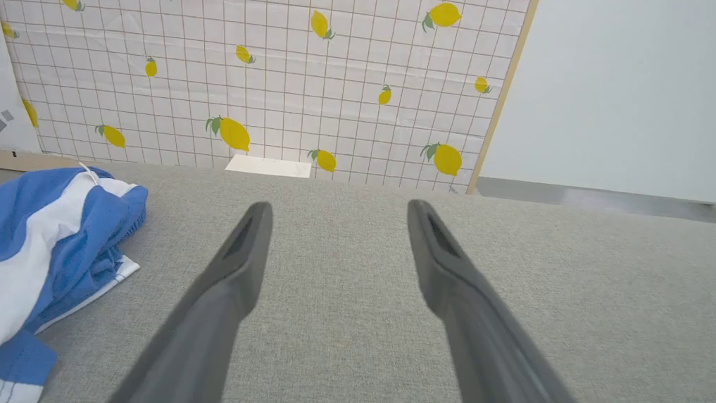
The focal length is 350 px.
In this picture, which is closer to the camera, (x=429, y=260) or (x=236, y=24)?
(x=429, y=260)

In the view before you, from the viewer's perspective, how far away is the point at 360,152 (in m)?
0.94

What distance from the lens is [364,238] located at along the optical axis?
0.34 metres

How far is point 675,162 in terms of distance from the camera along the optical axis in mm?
1162

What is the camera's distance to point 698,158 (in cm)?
115.7

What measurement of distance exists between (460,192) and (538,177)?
0.34 m

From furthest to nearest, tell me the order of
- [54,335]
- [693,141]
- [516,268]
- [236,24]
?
1. [693,141]
2. [236,24]
3. [516,268]
4. [54,335]

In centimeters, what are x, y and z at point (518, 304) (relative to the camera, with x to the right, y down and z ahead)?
(13.2, 8.4, 29.6)

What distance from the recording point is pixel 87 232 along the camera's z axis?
21.7 centimetres

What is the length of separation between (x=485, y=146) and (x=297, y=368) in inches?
33.82

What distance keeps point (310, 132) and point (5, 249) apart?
0.75m

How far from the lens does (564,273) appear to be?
0.34 m

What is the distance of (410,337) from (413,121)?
728 millimetres

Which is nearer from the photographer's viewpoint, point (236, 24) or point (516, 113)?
point (236, 24)

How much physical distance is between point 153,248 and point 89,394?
0.417 ft

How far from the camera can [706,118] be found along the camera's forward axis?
108.3 cm

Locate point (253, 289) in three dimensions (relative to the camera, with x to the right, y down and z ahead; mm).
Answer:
(-26, 22, 83)

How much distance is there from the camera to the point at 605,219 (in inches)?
18.42

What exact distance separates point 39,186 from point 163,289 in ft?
0.43

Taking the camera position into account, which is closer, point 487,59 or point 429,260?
point 429,260

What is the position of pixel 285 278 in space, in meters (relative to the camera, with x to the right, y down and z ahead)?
(-0.060, 0.063, 0.278)

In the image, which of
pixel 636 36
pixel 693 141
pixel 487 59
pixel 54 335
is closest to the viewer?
pixel 54 335

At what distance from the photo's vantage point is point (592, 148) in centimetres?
112.1
